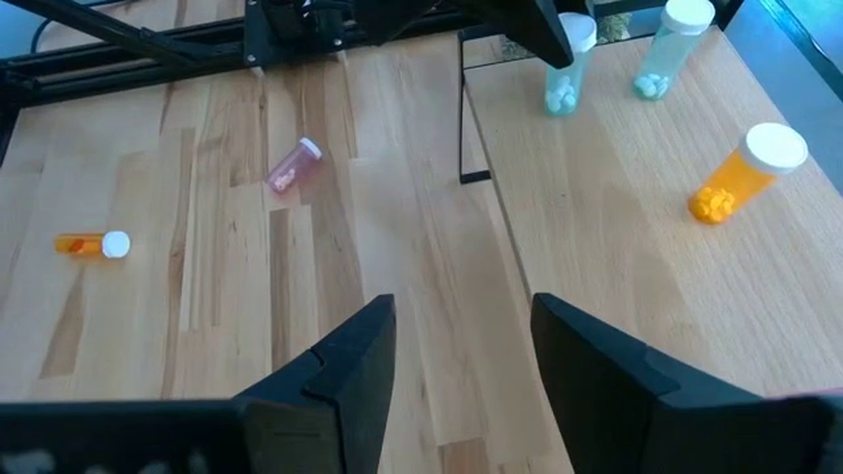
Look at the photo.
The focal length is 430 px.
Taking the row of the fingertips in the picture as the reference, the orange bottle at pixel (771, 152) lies above it.
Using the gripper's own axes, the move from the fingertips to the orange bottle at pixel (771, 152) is 0.15 m right, 0.02 m up and 0.10 m forward.
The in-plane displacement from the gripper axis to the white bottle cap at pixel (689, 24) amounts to 0.14 m right and 0.08 m up.
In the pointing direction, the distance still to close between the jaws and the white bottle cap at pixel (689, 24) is 0.17 m.
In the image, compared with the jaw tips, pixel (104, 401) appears lower.
